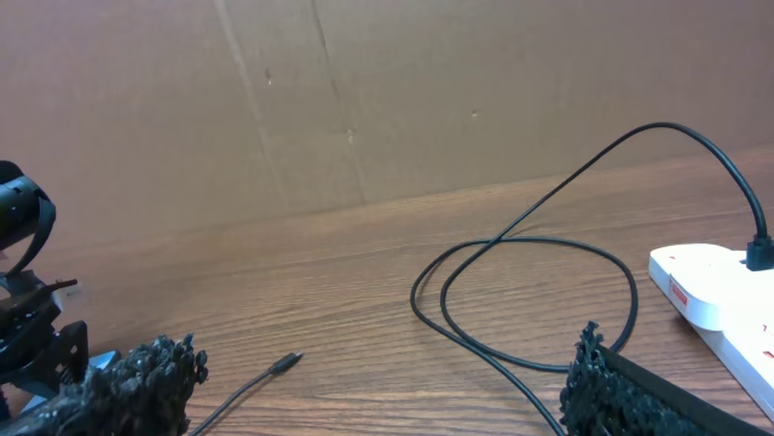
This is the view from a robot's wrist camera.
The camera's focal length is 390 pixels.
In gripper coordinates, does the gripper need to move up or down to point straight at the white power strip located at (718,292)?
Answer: Down
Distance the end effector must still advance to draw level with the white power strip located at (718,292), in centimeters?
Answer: Around 14.3 cm
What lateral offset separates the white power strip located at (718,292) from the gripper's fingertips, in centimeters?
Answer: Right by 22.1 cm
